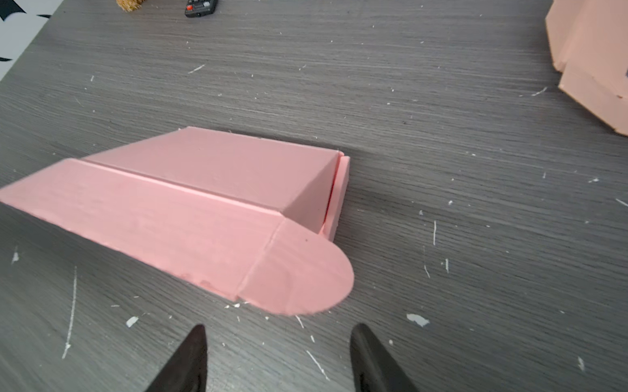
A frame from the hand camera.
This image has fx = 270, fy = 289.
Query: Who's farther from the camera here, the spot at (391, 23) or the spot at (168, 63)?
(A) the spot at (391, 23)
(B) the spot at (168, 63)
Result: B
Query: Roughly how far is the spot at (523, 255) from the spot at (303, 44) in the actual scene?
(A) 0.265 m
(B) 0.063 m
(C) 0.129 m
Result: A
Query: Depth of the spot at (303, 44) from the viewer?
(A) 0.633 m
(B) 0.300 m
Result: B
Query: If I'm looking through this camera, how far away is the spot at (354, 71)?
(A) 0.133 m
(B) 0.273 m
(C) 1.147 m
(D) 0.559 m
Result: B
